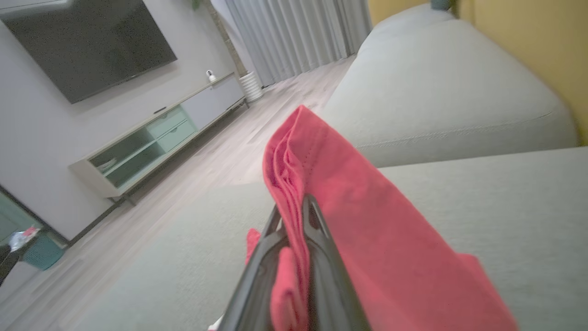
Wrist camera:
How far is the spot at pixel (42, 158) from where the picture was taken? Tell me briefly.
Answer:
Maybe 156 cm.
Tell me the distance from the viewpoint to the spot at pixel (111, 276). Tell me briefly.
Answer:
About 114 cm.
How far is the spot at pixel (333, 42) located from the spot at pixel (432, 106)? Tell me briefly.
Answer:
About 333 cm apart.
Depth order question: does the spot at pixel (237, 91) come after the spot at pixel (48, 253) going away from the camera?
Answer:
yes
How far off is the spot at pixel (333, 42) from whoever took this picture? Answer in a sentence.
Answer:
The depth is 322 cm.
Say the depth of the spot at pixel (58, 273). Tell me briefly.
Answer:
Approximately 143 cm.
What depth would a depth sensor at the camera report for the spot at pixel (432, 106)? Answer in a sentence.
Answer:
It's roughly 48 cm from the lens.
